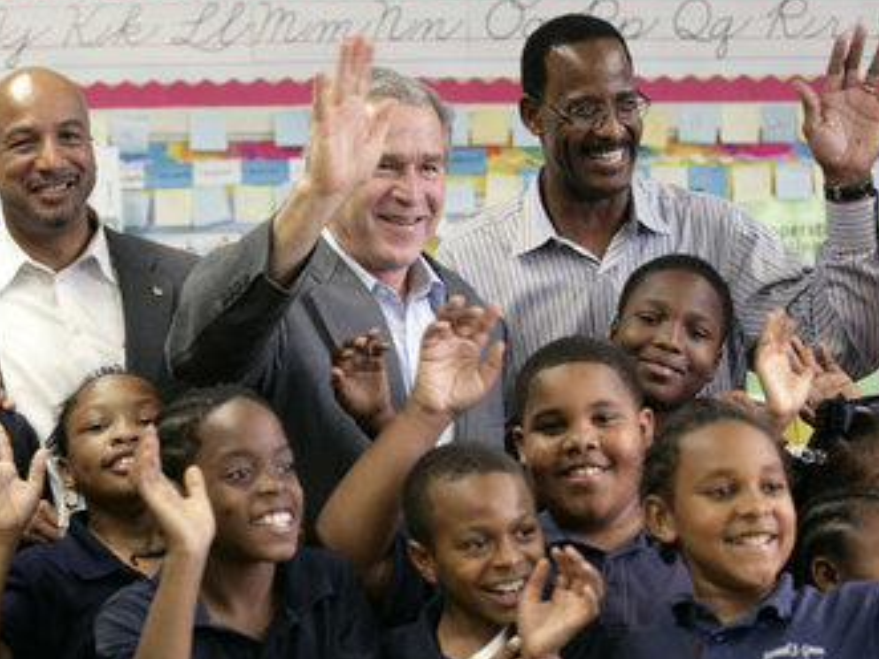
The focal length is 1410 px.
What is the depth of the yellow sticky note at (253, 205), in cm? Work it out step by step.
Endpoints: (232, 200), (280, 200)
Physical size ≈ 16.7 cm
Size in pixels = 280 − 232 = 48 px
Distance from the camera = focal length × physical size ÷ size in pixels = 1410 × 16.7 ÷ 48 = 490.6 cm
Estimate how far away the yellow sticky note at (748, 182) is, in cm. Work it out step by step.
Endpoints: (730, 182), (772, 182)
Physical size ≈ 14.2 cm
Size in pixels = 772 − 730 = 42 px
Distance from the camera = focal length × physical size ÷ size in pixels = 1410 × 14.2 ÷ 42 = 476.7 cm
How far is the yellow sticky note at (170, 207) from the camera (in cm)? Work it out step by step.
Endpoints: (152, 207), (192, 207)
Physical size ≈ 13.8 cm
Size in pixels = 192 − 152 = 40 px
Distance from the camera = focal length × physical size ÷ size in pixels = 1410 × 13.8 ÷ 40 = 486.4 cm
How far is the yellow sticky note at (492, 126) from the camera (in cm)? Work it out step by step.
Endpoints: (469, 127), (511, 127)
Physical size ≈ 14.3 cm
Size in pixels = 511 − 469 = 42 px
Distance from the camera = focal length × physical size ÷ size in pixels = 1410 × 14.3 ÷ 42 = 480.1 cm
